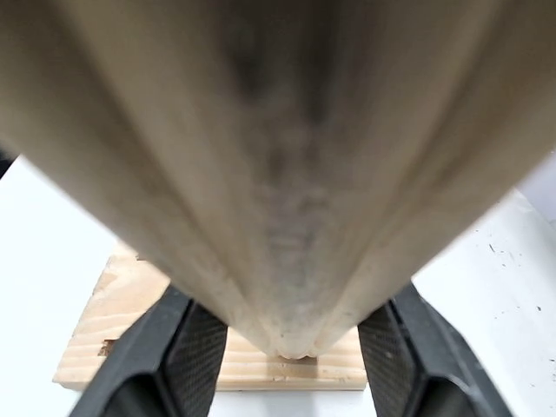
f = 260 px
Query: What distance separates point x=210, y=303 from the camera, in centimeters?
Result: Roughly 7 centimeters from the viewpoint.
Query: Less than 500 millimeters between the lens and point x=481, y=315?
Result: yes
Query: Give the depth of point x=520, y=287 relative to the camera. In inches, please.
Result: That's 9 inches.
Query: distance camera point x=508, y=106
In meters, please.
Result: Maybe 0.03 meters.
